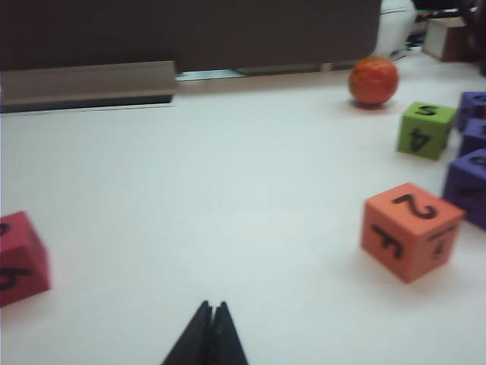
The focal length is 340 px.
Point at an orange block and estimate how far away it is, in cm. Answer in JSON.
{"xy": [410, 230], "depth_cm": 24.4}
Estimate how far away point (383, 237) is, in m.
0.27
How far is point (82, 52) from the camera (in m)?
0.71
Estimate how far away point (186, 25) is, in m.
0.69
